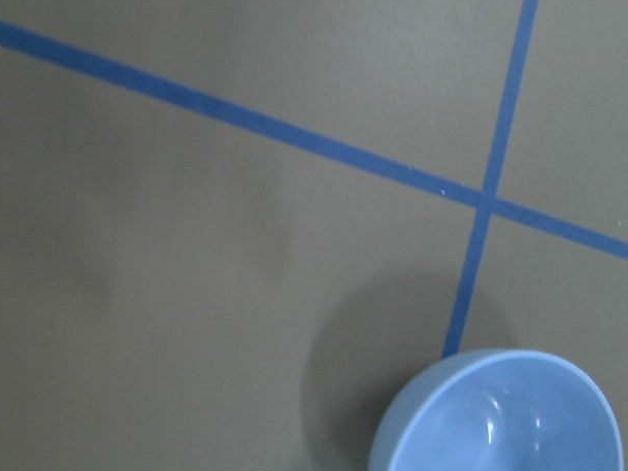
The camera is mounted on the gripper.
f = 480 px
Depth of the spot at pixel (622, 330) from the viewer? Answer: 30.5 cm.
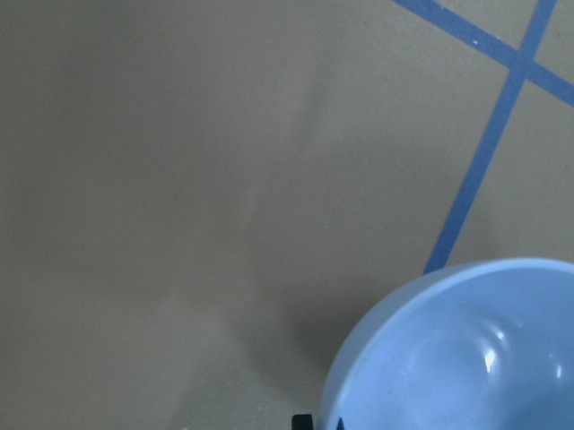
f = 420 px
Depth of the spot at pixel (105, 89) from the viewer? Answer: 17.1 cm.
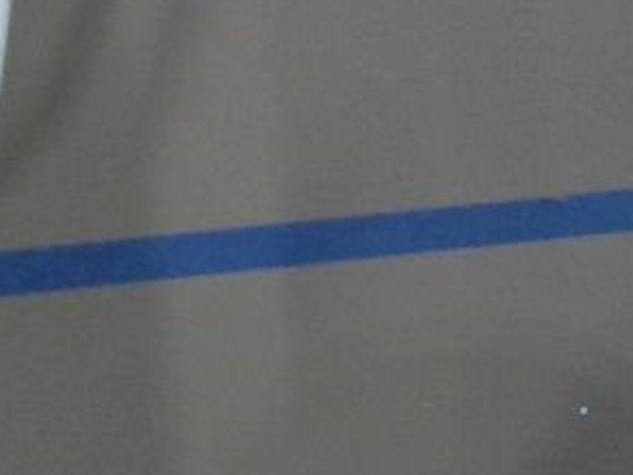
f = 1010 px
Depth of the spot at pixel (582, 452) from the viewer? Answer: 23.9 cm.
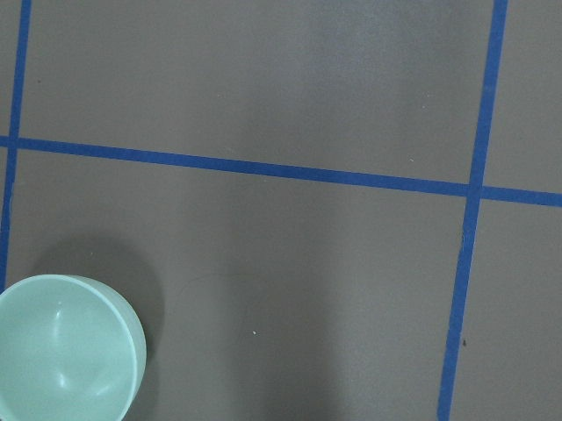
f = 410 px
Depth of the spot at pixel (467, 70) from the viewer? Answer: 31.2 cm.
